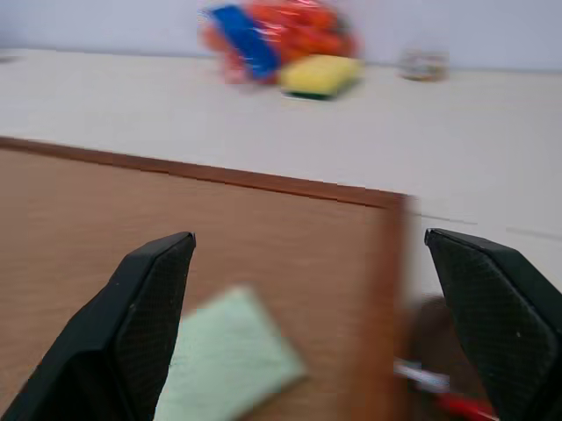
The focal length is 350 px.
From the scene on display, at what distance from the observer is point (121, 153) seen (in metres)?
0.32

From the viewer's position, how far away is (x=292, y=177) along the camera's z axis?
0.897 ft

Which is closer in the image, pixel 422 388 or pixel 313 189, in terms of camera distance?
pixel 422 388

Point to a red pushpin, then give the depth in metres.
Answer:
(457, 405), 0.122 metres

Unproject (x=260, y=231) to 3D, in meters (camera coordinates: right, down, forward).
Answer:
(-0.010, 0.013, 0.207)

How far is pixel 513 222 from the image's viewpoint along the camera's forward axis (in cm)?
21.8

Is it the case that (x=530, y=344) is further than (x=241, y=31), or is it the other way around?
(x=241, y=31)

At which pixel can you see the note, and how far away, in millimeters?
[230,353], 142 millimeters

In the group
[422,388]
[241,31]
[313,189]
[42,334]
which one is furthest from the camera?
[241,31]

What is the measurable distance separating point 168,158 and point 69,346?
0.27 m

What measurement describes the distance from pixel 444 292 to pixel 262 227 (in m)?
0.13

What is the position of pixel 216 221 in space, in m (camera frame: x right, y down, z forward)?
(-0.038, 0.007, 0.217)

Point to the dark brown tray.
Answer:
[431,338]

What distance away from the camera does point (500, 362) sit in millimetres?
69

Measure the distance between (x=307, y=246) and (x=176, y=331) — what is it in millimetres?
119

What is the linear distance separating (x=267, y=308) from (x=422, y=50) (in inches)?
17.71

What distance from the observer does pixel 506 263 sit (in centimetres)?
7.2

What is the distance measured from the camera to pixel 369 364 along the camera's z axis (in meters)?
0.14

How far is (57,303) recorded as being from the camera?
0.553 feet

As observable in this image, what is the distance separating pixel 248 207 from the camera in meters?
0.23
